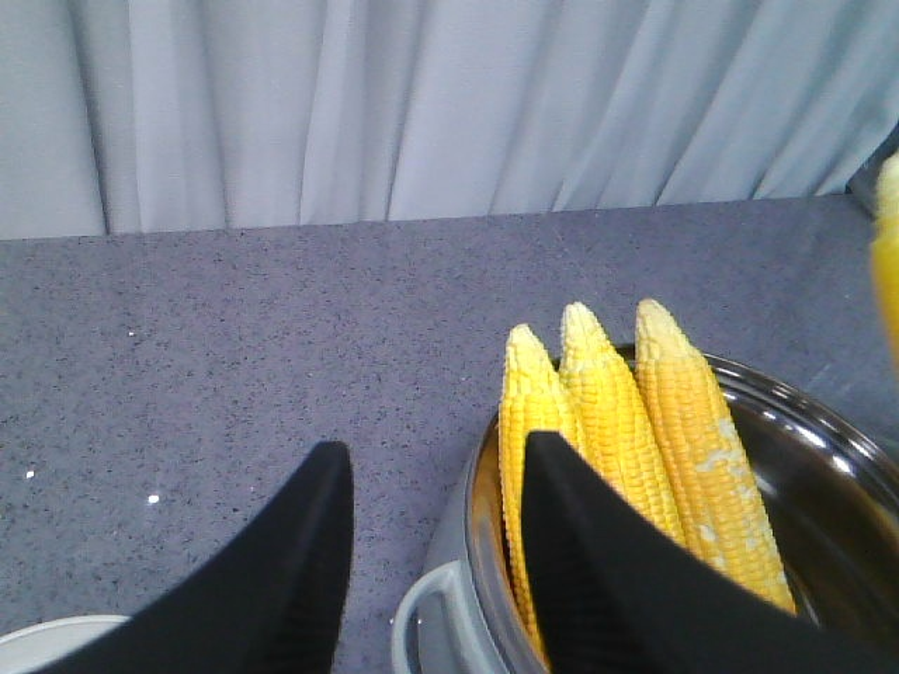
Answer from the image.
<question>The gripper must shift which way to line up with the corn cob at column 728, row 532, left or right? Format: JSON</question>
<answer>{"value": "right"}</answer>
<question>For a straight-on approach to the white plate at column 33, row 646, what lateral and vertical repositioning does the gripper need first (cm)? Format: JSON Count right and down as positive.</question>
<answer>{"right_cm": -18.5, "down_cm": 19.7}</answer>
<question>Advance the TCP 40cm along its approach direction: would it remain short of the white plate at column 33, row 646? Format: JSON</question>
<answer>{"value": false}</answer>
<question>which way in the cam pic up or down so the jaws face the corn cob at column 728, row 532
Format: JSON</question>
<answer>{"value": "down"}</answer>
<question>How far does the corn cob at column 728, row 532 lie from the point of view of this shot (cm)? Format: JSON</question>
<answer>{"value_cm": 33.2}</answer>
